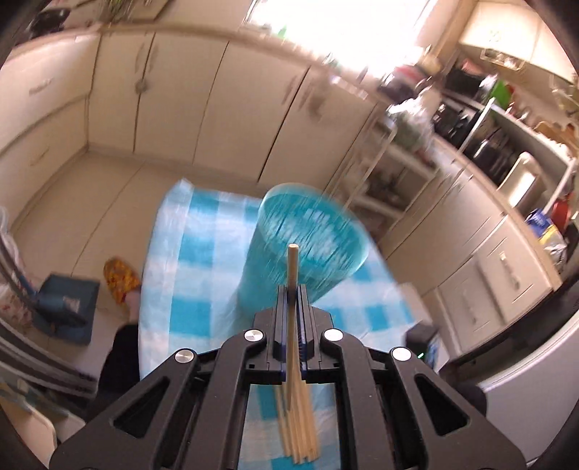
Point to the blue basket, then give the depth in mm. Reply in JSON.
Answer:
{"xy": [308, 250], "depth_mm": 318}

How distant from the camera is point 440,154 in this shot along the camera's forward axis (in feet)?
2.910

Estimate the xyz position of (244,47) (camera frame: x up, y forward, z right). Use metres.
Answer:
(0.788, 0.672, -0.180)

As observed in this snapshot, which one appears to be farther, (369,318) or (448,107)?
(448,107)

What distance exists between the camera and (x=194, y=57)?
2.196 feet

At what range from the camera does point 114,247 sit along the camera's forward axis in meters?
0.662

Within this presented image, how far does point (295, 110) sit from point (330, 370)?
3.416 feet

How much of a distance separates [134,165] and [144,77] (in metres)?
0.496

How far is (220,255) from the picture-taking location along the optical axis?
0.350m

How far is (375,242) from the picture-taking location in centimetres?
123.2

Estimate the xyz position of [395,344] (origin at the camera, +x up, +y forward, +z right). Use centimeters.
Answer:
(-20.8, 35.1, 20.4)

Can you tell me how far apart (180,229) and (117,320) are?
1.577 feet

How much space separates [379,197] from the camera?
0.997 metres

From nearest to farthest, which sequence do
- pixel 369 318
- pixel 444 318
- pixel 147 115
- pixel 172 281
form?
pixel 172 281 → pixel 369 318 → pixel 444 318 → pixel 147 115

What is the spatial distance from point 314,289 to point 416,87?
4.309 ft

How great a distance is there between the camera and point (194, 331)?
0.249m

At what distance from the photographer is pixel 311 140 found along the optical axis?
1018mm

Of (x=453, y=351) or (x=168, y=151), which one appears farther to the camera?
(x=168, y=151)
